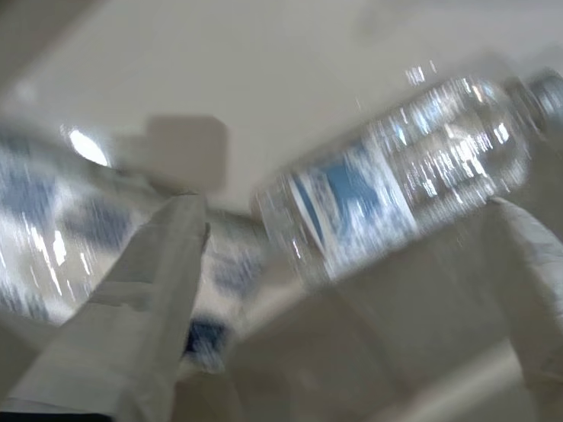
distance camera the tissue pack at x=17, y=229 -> 12.0 in
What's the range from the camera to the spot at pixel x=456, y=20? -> 12.7 in
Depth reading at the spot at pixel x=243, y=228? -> 13.5 in
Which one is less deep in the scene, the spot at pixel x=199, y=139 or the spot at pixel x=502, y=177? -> The spot at pixel x=502, y=177
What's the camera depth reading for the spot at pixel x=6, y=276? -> 12.3 in
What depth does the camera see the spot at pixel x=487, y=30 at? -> 12.8 in
